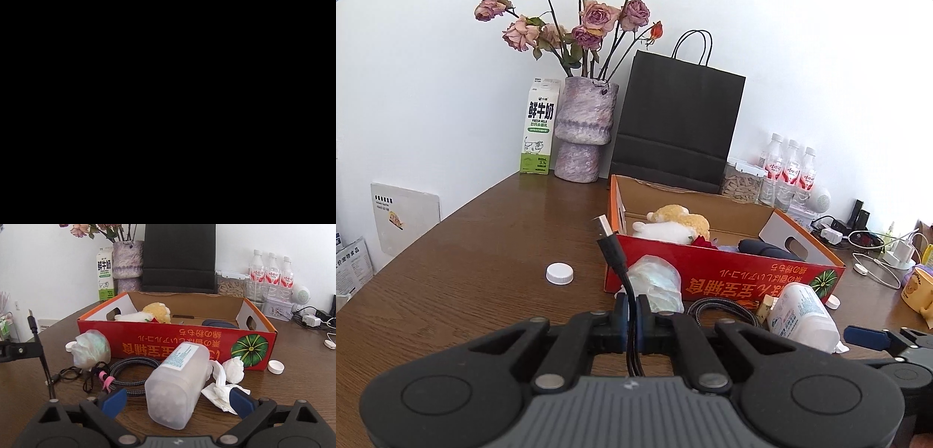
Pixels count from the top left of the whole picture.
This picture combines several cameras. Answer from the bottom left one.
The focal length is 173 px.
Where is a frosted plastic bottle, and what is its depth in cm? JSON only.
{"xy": [178, 385], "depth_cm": 14.6}
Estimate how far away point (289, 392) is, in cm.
21.5
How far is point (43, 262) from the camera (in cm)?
75.1
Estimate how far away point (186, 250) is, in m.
0.506
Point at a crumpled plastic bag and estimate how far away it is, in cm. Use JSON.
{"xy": [92, 351], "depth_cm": 22.6}
